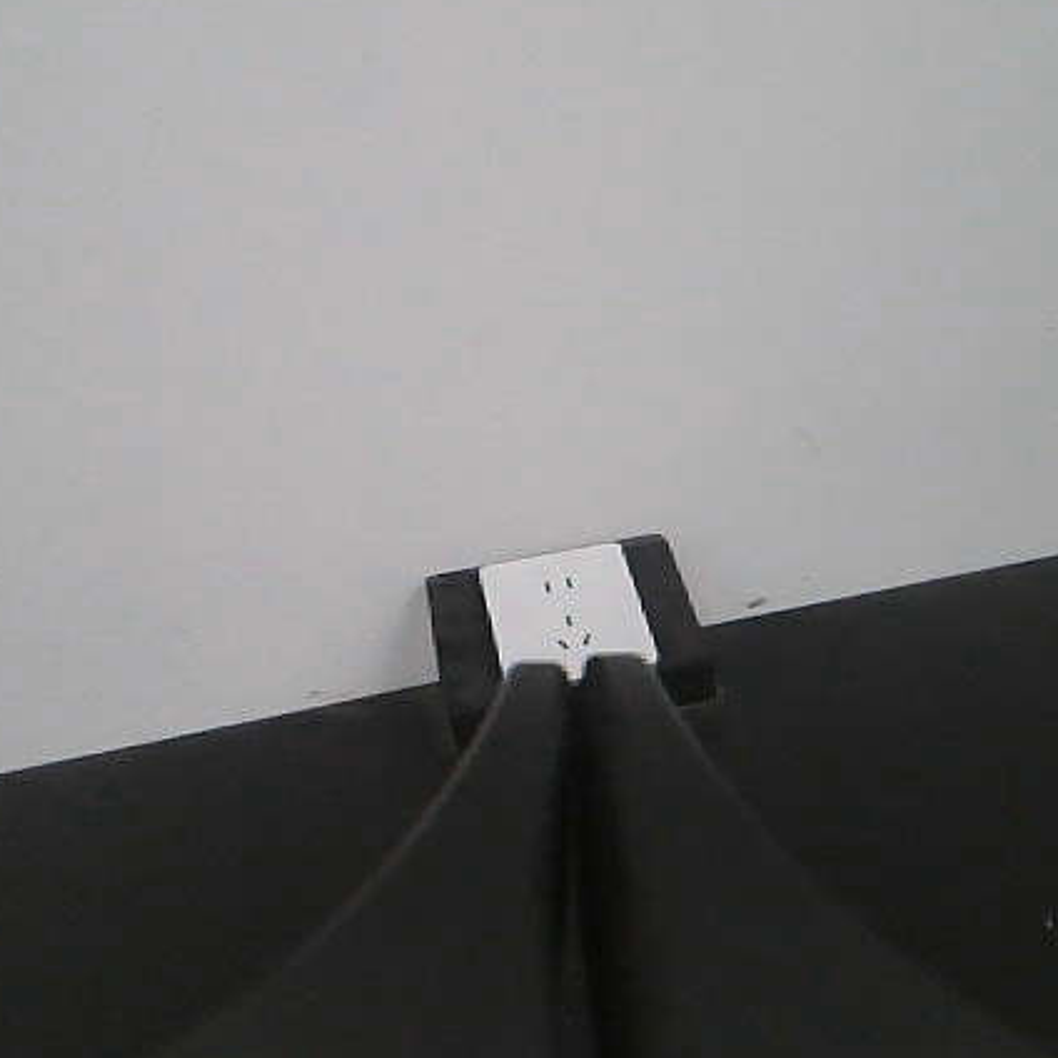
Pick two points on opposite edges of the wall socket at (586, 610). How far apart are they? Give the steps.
True size ≈ 8.5 cm
Endpoints: (491, 629), (638, 600)
Size in pixels = √((638 − 491)² + (629 − 600)²) = 150 px
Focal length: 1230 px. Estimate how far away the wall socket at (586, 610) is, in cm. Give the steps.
Depth = focal length × true size / size in pixels = 1230 × 8.5 / 150 = 69.7 cm
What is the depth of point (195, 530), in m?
0.69
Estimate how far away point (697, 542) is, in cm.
76.1
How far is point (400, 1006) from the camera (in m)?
0.06
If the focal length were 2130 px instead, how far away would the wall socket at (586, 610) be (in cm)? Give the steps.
Depth = focal length × true size / size in pixels = 2130 × 8.5 / 150 = 120.7 cm
